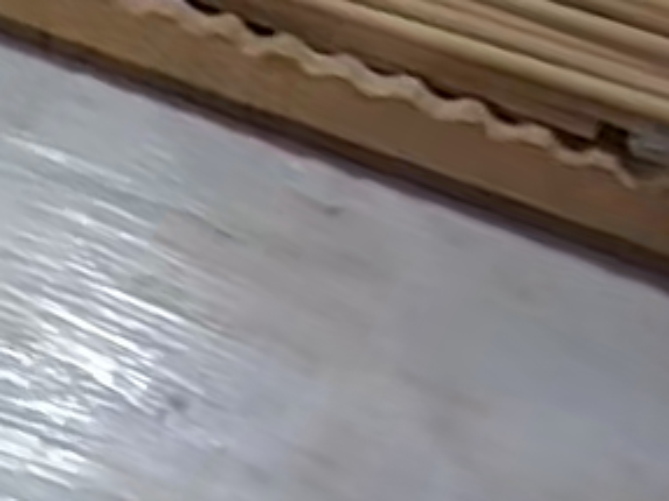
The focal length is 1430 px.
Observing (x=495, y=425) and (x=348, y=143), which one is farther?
(x=348, y=143)

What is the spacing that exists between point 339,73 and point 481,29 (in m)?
0.09

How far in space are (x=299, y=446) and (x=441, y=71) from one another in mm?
247

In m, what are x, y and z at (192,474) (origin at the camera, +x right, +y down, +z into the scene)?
(-0.078, 0.123, 0.785)

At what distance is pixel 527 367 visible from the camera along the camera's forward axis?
852 millimetres

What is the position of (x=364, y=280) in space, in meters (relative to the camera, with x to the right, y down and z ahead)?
(0.018, 0.018, 0.871)

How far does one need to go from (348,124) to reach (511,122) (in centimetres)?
10.2

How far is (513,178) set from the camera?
89.3 centimetres

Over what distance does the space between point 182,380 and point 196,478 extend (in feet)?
0.21

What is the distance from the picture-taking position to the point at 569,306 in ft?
2.88

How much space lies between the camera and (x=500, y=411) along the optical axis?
2.746ft

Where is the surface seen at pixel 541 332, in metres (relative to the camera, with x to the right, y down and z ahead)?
(0.121, 0.048, 0.867)

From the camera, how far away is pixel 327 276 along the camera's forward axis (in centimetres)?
87.4

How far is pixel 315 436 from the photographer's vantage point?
2.665 feet

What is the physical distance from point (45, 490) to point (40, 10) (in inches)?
13.99

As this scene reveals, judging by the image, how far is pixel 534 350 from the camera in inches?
33.81

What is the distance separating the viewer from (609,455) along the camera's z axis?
0.83 m

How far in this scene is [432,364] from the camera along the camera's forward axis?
84.6cm

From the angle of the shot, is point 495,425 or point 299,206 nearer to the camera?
point 495,425

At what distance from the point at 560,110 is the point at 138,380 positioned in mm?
296
